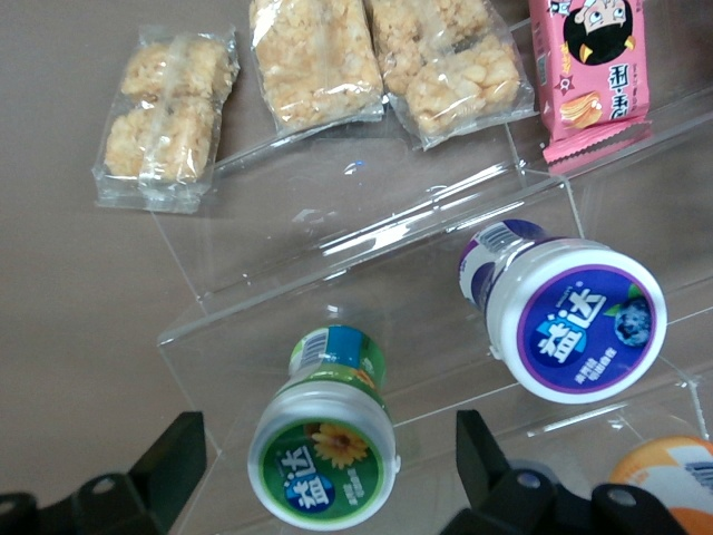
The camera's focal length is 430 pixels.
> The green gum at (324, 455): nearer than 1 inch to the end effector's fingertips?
Yes.
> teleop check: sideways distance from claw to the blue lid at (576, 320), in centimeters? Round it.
8 to the right
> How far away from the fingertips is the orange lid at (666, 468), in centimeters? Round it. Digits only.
12
